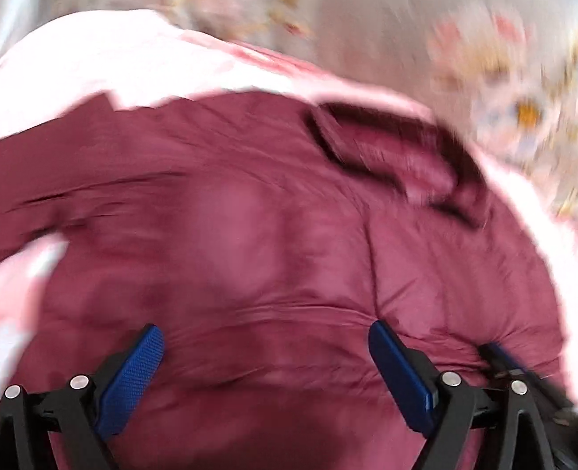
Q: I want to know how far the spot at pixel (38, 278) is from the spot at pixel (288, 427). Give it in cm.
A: Approximately 16.7 cm
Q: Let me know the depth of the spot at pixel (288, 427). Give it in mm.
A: Approximately 98 mm
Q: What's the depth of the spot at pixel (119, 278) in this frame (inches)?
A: Approximately 4.8 in
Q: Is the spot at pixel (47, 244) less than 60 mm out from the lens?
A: No
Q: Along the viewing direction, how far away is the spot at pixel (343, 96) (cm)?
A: Approximately 37.4 cm
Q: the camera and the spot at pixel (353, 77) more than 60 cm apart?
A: No
